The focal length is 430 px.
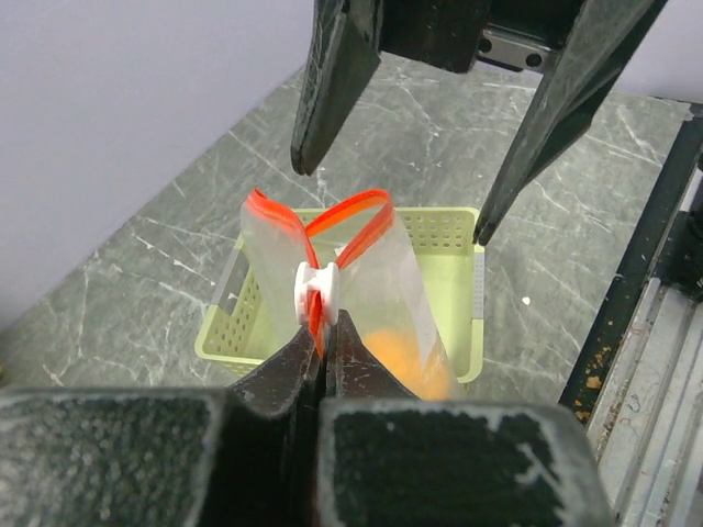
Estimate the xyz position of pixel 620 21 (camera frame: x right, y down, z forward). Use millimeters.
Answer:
(70, -63, 110)

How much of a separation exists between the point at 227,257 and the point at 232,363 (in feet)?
0.762

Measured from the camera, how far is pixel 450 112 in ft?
2.402

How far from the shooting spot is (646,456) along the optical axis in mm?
386

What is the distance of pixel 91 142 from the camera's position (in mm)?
642

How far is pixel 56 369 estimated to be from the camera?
582mm

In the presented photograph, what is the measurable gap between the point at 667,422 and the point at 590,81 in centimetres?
39.5

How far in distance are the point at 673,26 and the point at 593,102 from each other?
26.25 inches

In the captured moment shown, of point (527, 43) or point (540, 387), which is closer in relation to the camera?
point (527, 43)

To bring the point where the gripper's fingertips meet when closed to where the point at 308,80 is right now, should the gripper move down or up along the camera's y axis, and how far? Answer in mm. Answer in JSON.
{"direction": "up", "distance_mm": 77}

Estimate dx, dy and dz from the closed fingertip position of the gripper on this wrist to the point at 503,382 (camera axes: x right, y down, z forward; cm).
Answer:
(16.0, 10.3, 30.1)

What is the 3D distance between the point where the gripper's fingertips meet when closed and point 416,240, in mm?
407

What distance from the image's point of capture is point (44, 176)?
60.8cm

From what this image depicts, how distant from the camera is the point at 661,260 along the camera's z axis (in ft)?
1.620

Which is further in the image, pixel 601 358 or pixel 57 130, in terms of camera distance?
pixel 57 130

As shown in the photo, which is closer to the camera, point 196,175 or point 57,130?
point 57,130

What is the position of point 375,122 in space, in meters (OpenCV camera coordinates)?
(0.043, -0.255, 0.759)

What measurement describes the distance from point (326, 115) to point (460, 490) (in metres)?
0.130

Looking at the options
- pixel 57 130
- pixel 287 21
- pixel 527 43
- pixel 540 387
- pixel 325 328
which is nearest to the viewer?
pixel 325 328

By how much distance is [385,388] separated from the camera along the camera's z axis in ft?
0.267

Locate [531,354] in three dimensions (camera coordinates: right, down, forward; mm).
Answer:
(194, 94, 461)

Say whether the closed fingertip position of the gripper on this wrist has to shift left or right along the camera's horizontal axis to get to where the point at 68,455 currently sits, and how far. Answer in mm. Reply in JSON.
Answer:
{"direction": "left", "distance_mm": 22}

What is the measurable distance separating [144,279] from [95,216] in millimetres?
150

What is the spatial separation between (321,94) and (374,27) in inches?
1.68

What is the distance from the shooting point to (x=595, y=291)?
48.8cm

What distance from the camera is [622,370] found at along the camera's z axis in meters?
0.432

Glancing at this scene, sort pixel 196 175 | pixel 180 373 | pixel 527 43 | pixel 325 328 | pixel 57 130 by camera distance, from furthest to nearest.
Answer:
1. pixel 196 175
2. pixel 57 130
3. pixel 180 373
4. pixel 527 43
5. pixel 325 328
